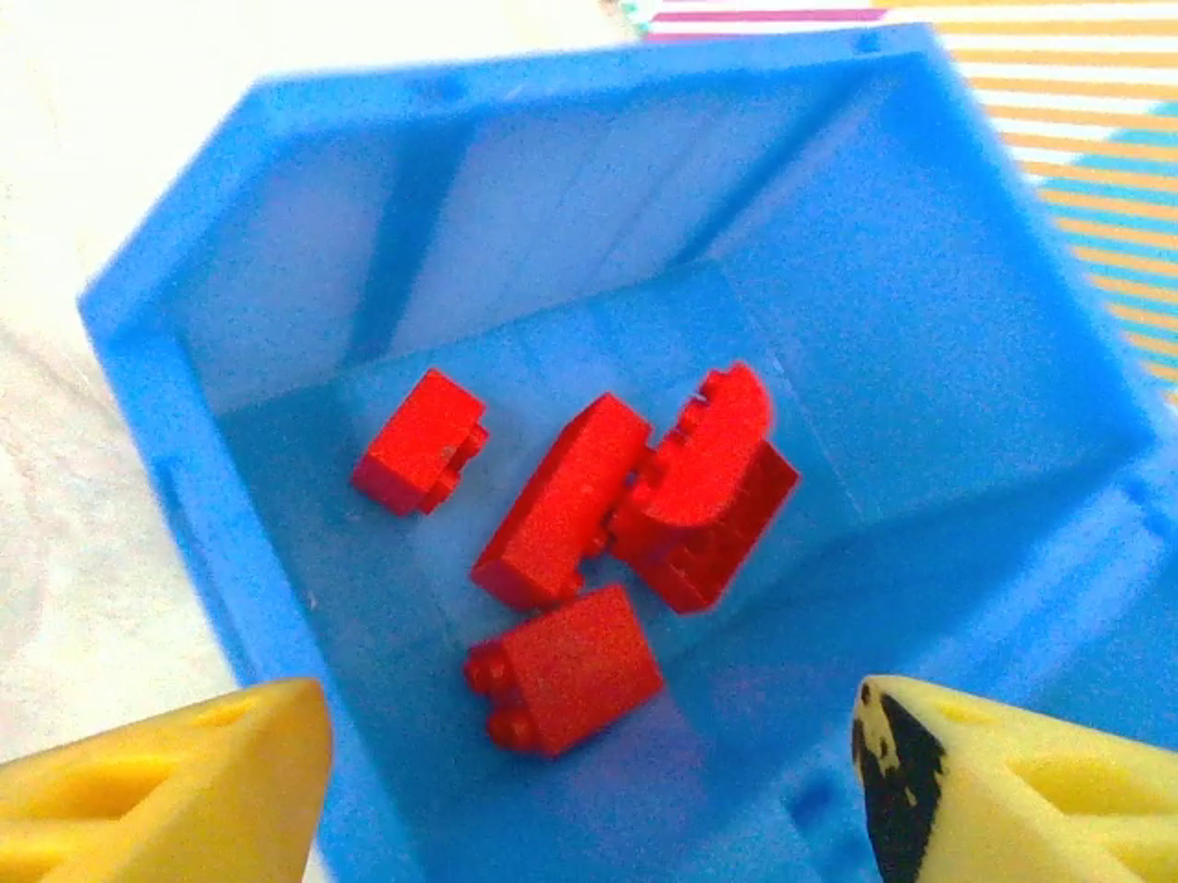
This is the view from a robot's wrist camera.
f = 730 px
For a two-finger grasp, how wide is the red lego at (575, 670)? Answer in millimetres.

Measured across, the red lego at (575, 670) comes to 32 millimetres.

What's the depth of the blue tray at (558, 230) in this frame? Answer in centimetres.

The z-distance from the camera to the blue tray at (558, 230) is 20.3 centimetres.

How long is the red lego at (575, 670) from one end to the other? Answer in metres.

In real life, the red lego at (575, 670) is about 0.045 metres long.

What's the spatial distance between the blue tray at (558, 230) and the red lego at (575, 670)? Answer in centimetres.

Going straight from the blue tray at (558, 230) to the red lego at (575, 670) covers 12.0 centimetres.

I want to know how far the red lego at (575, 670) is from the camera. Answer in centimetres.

From where the picture was taken, the red lego at (575, 670) is about 18.7 centimetres away.

